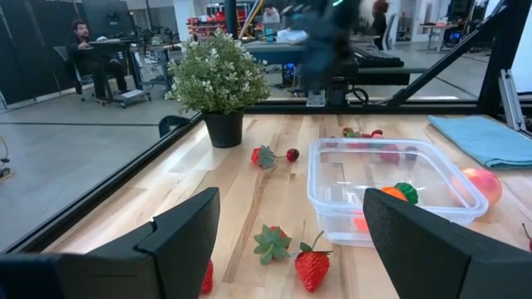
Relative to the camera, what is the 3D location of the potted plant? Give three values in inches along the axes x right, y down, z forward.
(-3.4, -4.6, 18.5)
